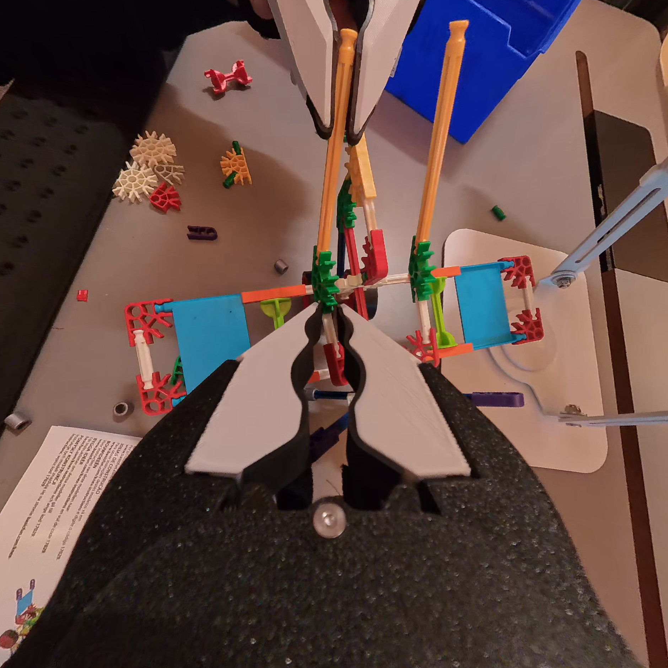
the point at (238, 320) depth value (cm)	16.5
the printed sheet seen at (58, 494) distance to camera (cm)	17.2
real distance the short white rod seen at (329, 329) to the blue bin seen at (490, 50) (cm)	30.9
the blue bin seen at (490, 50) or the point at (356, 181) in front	point at (356, 181)
